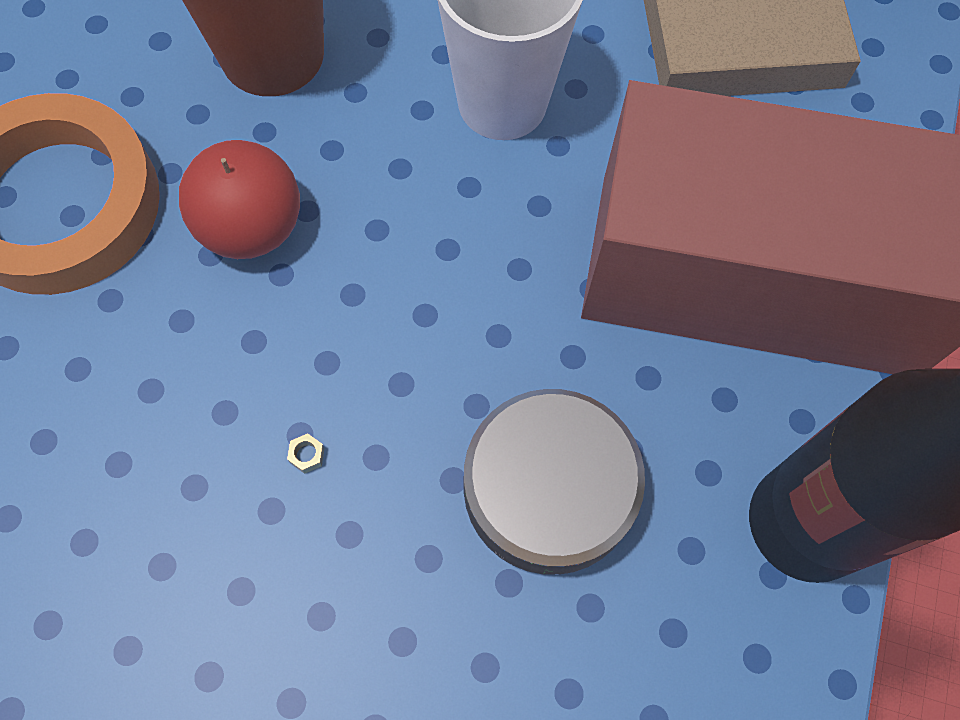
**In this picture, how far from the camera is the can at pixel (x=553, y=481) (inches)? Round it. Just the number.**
18

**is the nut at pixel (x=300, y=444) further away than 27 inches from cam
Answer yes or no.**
No.

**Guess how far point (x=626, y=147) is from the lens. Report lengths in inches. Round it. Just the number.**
18

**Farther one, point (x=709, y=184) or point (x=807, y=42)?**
point (x=807, y=42)

